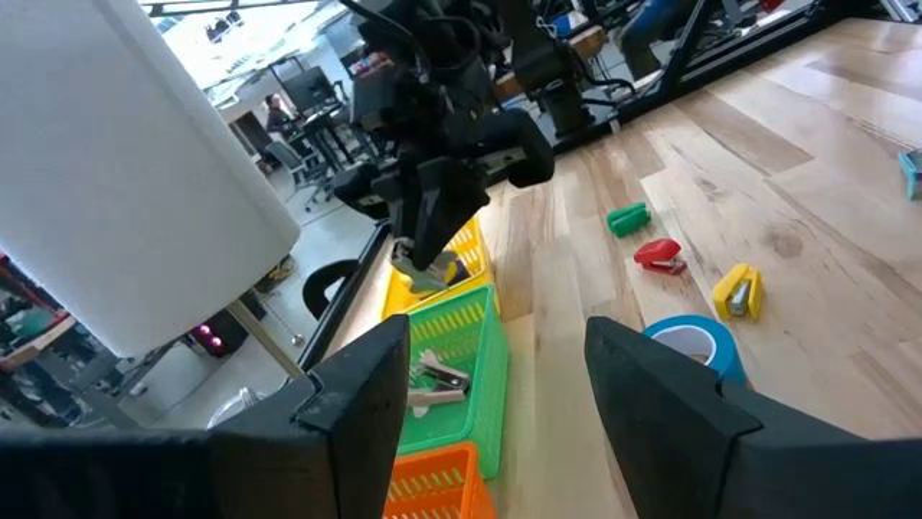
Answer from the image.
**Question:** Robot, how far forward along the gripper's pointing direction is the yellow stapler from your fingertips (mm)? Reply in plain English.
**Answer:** The yellow stapler is 186 mm ahead.

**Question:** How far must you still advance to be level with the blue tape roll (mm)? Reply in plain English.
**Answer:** That'd be 154 mm.

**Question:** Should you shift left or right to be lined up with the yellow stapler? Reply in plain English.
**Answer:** I'd say right.

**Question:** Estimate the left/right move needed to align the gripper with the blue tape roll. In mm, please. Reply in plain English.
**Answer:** Looks like 130 mm to the right.

